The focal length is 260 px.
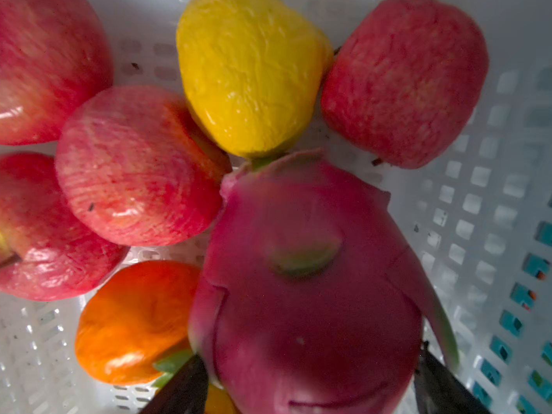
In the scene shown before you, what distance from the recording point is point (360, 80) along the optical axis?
3.37 inches

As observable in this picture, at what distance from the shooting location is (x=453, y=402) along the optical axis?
6.1 centimetres

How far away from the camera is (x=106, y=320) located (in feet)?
0.378

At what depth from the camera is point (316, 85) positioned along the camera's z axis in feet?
0.302

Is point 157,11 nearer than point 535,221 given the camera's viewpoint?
No

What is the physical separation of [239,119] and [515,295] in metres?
0.113

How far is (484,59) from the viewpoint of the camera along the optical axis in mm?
77

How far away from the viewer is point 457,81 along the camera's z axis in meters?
0.076

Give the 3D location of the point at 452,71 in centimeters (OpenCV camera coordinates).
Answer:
(5.3, -3.8, 7.5)

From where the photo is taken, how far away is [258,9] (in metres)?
0.082

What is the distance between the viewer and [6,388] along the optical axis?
0.503ft

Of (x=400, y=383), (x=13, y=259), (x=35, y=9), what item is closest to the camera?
(x=400, y=383)

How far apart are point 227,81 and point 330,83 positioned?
37mm

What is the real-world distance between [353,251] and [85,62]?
4.33 inches

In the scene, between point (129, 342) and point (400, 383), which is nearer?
point (400, 383)

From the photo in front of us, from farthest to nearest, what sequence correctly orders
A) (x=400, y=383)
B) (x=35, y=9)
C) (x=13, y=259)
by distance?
(x=13, y=259)
(x=35, y=9)
(x=400, y=383)

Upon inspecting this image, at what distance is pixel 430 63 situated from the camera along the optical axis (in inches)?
2.97

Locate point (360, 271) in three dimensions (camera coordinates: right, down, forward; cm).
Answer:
(2.4, 1.7, 7.2)

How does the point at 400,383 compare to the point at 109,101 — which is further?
the point at 109,101

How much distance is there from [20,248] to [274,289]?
0.100 m

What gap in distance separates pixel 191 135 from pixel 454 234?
0.116m

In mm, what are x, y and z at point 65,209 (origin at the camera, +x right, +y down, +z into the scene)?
(-79, 1, 111)

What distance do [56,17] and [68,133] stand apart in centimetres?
3.4
